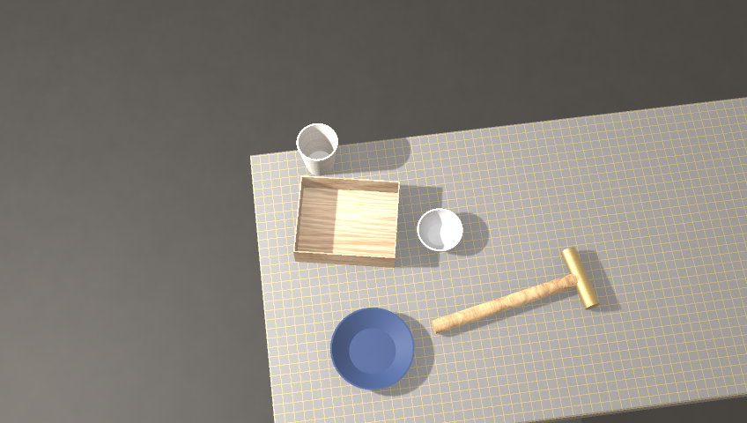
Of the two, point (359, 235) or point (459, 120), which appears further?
point (459, 120)

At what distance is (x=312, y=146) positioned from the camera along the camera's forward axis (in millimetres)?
1887

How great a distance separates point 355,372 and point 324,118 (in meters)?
1.020

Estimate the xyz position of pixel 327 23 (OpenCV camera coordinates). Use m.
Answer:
(-0.123, -0.502, 2.728)

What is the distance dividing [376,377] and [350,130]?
3.272ft

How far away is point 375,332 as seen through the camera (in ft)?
5.824

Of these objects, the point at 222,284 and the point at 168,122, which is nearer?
the point at 222,284

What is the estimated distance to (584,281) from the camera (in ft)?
5.854

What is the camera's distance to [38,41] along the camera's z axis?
271.2 cm

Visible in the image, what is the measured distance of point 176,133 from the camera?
2608 millimetres

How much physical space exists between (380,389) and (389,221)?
311 millimetres

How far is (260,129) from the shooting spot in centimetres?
261.2

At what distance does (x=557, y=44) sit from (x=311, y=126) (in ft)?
3.583

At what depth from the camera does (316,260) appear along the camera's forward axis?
181.5cm

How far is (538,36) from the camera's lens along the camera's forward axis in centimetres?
270.9

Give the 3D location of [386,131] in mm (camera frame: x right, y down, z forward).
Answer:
(33, -203, 2607)
